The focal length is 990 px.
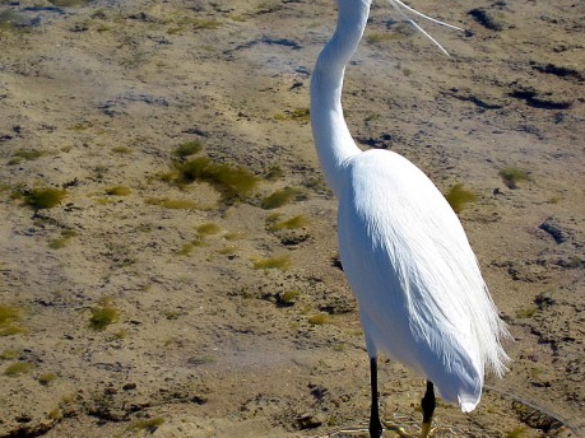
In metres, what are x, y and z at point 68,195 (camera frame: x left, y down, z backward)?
(0.93, -0.10, -4.08)

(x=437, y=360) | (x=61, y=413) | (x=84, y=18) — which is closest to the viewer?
(x=437, y=360)

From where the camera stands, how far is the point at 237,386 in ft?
10.6

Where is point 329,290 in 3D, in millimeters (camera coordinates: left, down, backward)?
(-137, 268, -3672)

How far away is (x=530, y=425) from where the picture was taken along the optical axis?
3.11m

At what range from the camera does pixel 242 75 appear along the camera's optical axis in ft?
16.0

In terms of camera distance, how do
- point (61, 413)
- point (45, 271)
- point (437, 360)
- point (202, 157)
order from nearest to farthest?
point (437, 360) → point (61, 413) → point (45, 271) → point (202, 157)

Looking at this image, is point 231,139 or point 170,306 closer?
point 170,306

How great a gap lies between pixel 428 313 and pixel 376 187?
19.2 inches

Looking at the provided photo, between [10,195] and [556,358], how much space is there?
2.25 m

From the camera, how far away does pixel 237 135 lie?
448 centimetres

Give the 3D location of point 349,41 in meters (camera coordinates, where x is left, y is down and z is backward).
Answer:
(-0.18, -0.57, -3.18)

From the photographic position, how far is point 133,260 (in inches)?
148

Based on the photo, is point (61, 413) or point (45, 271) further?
point (45, 271)

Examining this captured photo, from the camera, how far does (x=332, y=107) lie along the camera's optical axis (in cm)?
326

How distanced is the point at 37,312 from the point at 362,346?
116cm

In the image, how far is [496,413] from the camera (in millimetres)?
3170

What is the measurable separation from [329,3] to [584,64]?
1.43m

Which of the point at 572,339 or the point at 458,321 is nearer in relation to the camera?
the point at 458,321

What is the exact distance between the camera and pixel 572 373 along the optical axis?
3280 millimetres

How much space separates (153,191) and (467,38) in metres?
2.03

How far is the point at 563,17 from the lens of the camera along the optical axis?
5389mm

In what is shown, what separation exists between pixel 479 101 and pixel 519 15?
0.89 m
